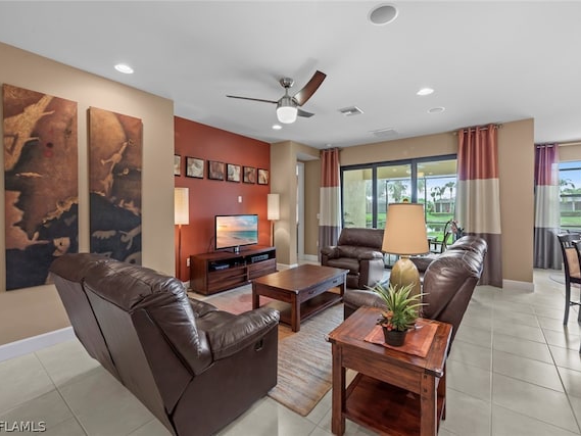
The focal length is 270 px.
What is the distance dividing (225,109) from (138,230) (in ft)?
6.79

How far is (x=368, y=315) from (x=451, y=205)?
4315 millimetres

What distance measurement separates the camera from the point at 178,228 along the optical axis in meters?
4.29

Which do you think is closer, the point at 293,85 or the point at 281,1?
the point at 281,1

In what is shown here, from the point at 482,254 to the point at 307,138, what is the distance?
412 cm

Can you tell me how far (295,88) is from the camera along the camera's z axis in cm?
312

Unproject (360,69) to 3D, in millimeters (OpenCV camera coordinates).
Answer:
(743, -1550, 2758)

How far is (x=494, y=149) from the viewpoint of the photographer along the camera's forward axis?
14.3 feet

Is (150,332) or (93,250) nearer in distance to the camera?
(150,332)

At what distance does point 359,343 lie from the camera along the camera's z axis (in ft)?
4.75

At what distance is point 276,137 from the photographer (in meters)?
5.48

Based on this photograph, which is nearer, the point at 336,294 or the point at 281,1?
the point at 281,1

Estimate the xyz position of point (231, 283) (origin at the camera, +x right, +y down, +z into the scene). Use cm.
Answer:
(-96, 107, 439)

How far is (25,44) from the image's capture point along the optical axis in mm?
2475

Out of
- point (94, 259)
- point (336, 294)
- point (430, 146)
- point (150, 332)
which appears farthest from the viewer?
point (430, 146)

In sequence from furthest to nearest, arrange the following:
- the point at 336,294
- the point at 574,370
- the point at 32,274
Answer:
the point at 336,294
the point at 32,274
the point at 574,370

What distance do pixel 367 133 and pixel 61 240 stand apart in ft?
15.9

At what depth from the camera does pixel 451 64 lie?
103 inches

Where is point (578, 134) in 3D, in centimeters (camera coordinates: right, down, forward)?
(562, -163, 497)

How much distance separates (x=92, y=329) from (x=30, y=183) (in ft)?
5.53

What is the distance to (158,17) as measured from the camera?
2.08m

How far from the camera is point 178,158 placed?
14.1ft

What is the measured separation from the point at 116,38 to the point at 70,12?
0.33 m
